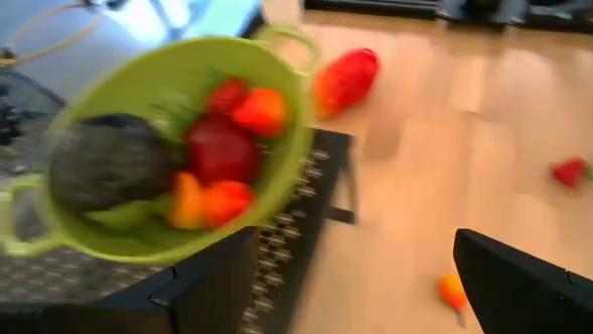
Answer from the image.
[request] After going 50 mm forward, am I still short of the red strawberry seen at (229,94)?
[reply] yes
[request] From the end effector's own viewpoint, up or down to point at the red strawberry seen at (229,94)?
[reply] up
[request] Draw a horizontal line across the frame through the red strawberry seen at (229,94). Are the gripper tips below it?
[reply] yes
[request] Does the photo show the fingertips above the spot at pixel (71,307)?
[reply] yes
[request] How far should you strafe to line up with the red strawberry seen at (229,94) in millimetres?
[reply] 73 mm to the left
